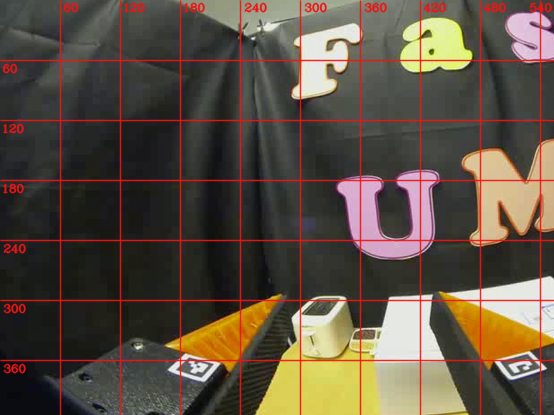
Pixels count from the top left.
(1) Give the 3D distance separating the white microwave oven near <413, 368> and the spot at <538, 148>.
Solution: The spot at <538, 148> lies at a distance from the white microwave oven near <413, 368> of about 69.2 cm.
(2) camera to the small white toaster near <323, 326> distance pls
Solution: In camera coordinates, the small white toaster near <323, 326> has a depth of 70.6 cm.
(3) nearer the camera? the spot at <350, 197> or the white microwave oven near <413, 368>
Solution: Checking the spot at <350, 197> against the white microwave oven near <413, 368>, the one with less depth is the white microwave oven near <413, 368>.
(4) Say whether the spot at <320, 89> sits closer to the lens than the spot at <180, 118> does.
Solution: no
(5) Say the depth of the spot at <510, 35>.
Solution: The estimated depth of the spot at <510, 35> from the camera is 50.1 cm.
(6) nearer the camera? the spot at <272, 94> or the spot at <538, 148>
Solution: In this photo, of the spot at <272, 94> and the spot at <538, 148>, the one closer to the camera is the spot at <538, 148>.
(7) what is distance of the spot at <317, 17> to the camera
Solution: Seen from the camera, the spot at <317, 17> lies at a depth of 89.5 cm.
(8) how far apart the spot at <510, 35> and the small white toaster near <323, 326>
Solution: The straight-line distance between the spot at <510, 35> and the small white toaster near <323, 326> is 113.4 cm.
